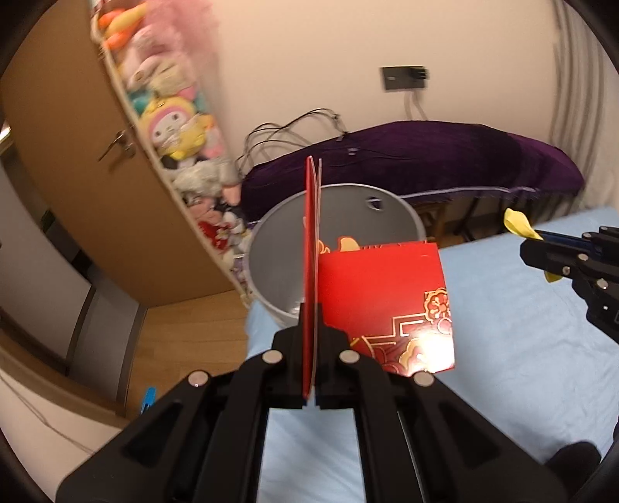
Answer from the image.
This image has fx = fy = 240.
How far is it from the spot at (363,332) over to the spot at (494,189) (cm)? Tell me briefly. Around 81.3 centimeters.
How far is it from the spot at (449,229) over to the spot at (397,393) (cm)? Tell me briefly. Around 136.2 centimeters.
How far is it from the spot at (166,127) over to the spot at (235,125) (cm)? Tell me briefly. Around 30.9 centimeters.
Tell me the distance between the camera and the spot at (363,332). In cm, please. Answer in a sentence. It's 12.8 centimeters away.
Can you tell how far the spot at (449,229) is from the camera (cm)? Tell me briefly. Around 118.4 centimeters.
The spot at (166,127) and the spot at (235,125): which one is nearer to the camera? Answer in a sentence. The spot at (166,127) is closest.
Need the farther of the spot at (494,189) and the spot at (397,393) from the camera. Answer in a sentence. The spot at (494,189), it's more distant.
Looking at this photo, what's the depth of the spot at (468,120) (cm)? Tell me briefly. Estimated at 70.6 centimeters.
